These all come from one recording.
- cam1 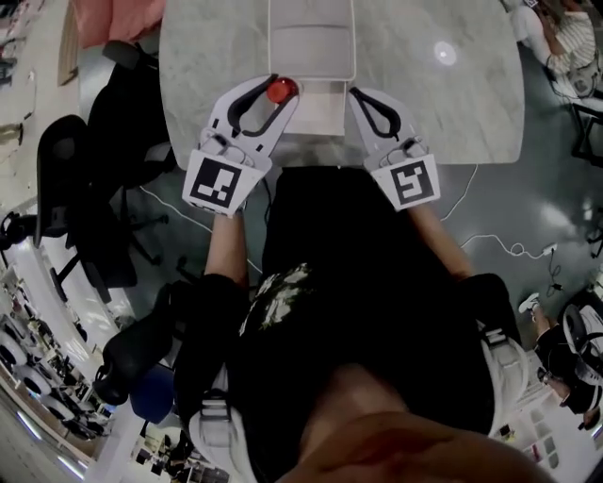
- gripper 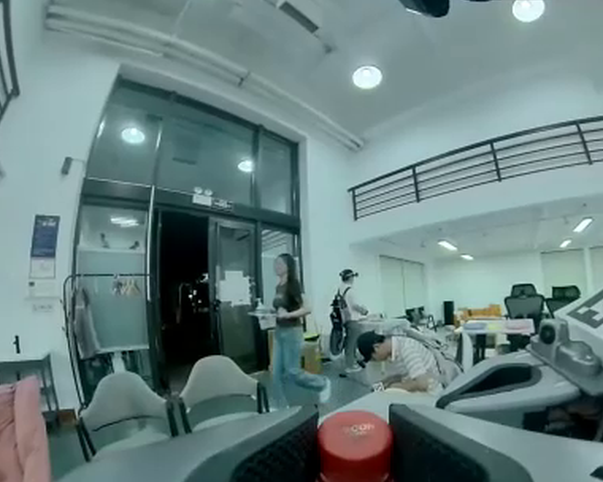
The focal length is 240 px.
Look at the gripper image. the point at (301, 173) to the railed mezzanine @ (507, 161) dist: 4.2m
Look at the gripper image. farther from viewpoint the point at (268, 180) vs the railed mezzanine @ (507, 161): the point at (268, 180)
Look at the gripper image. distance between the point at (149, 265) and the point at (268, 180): 2.8m
